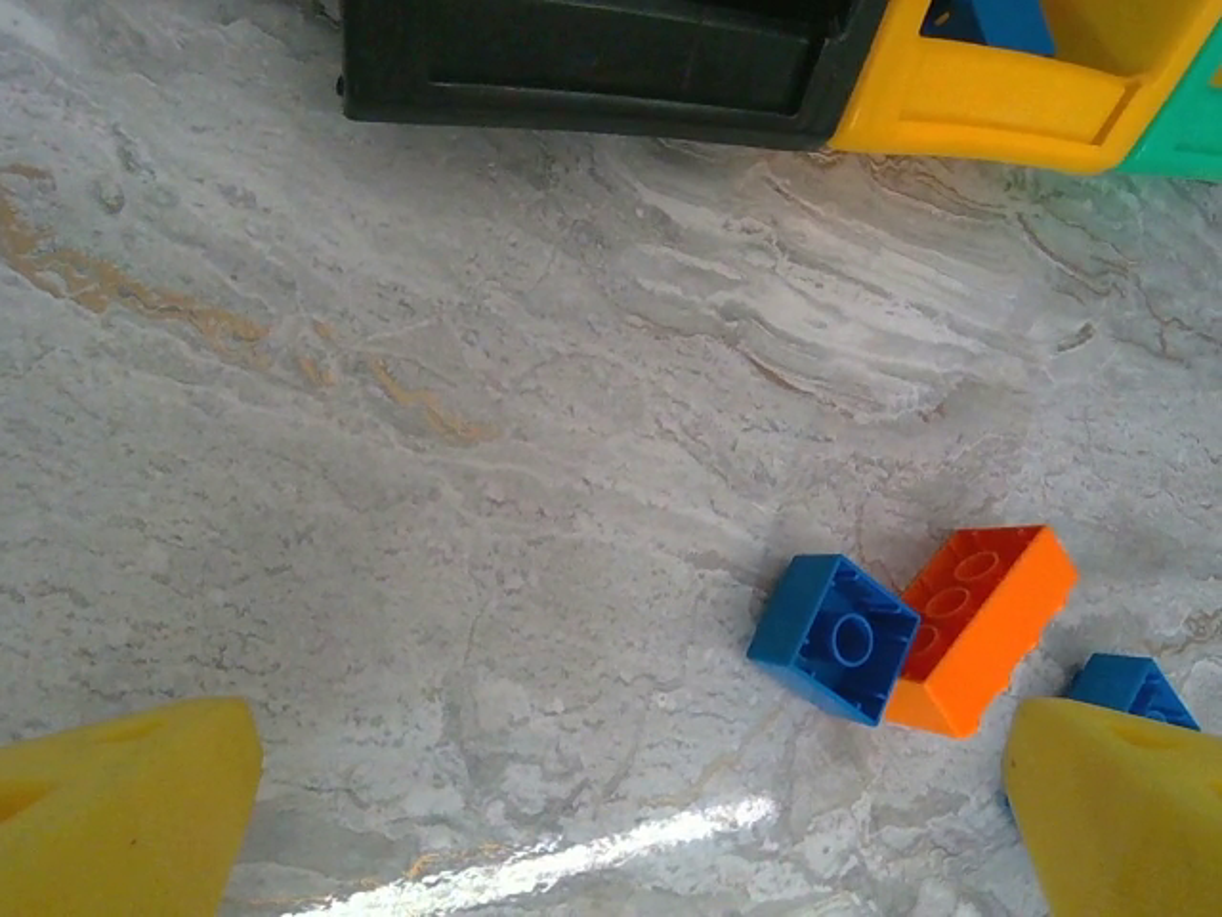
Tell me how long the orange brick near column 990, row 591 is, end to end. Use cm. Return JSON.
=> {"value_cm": 6.7}
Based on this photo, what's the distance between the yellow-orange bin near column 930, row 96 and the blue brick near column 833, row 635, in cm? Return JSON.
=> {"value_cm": 14.3}
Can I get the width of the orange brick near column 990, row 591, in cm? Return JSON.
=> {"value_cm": 3.5}
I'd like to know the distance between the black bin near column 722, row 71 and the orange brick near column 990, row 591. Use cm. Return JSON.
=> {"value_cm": 14.7}
